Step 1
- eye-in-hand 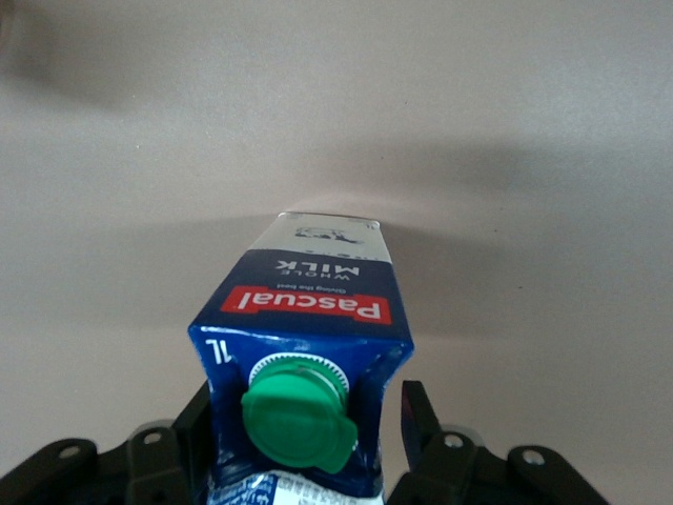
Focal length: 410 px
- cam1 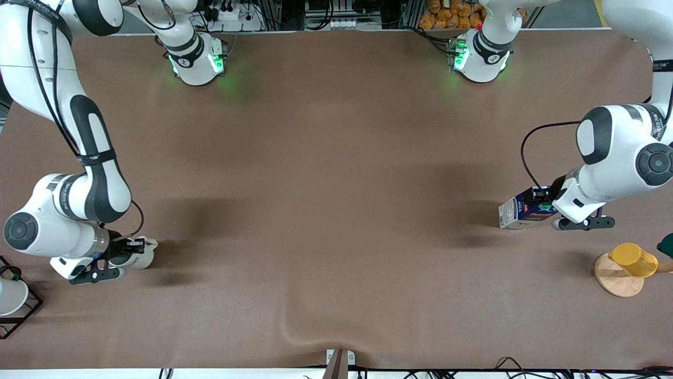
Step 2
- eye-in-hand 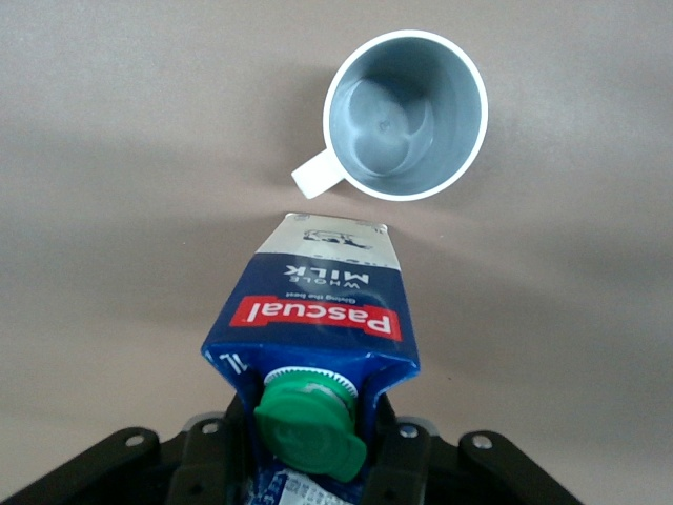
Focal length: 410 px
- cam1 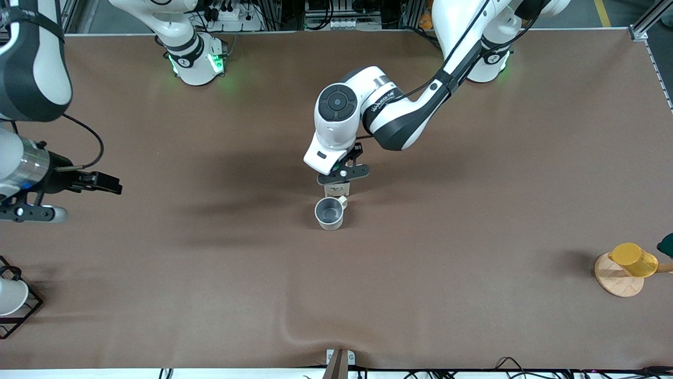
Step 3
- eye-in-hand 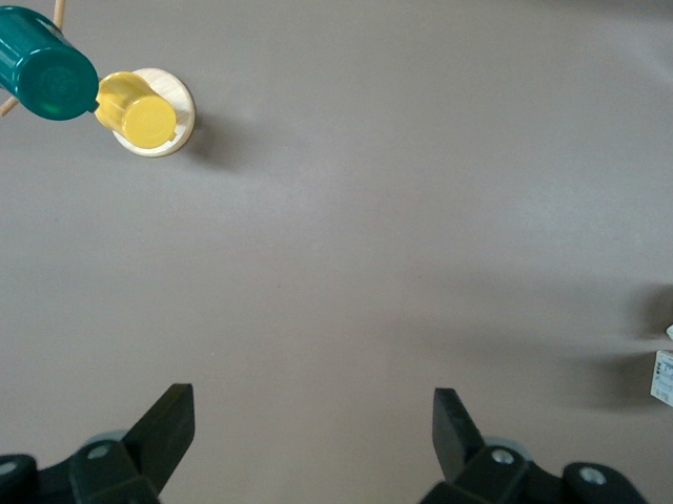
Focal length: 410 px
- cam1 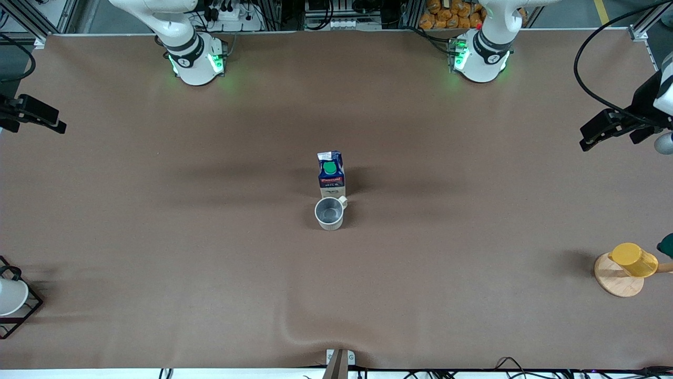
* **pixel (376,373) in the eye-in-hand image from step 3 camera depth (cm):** 64.6
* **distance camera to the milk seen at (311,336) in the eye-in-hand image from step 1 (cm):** 12.2
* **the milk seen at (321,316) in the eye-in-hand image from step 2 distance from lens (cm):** 13.5
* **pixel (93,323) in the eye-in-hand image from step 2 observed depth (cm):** 33.8
